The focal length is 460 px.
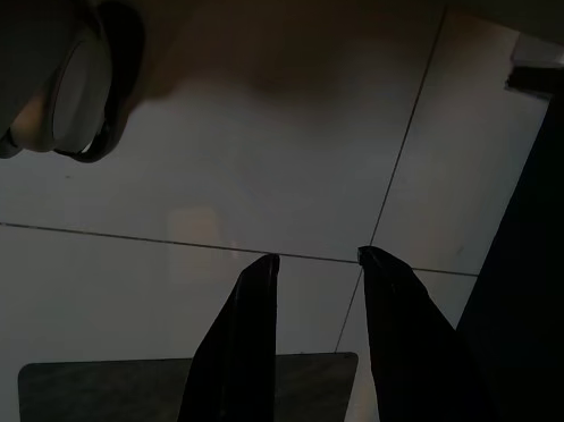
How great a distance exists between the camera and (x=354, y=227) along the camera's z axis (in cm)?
68.2

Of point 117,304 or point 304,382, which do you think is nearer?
point 117,304

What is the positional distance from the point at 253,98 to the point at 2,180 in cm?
31.5

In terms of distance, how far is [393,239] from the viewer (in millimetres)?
705

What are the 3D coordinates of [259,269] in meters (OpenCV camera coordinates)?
(-0.005, 0.012, 0.095)

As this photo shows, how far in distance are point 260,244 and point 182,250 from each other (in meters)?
0.109

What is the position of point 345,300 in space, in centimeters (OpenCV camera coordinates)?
(10.0, 14.0, 73.1)

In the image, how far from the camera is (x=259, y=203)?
2.081 ft

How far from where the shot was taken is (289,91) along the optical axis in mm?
576

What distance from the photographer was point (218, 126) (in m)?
0.576

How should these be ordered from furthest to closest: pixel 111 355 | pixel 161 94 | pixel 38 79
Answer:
pixel 111 355 → pixel 161 94 → pixel 38 79

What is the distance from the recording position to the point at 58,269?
0.607 metres

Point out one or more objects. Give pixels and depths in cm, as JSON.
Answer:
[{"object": "tiled floor", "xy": [203, 180], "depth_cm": 60.4}]

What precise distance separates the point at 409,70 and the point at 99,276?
0.495 meters

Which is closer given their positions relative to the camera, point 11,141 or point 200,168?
point 11,141

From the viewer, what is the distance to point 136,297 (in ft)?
2.131

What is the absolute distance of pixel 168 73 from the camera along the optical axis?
1.749 feet

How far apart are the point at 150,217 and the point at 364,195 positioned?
0.299 meters
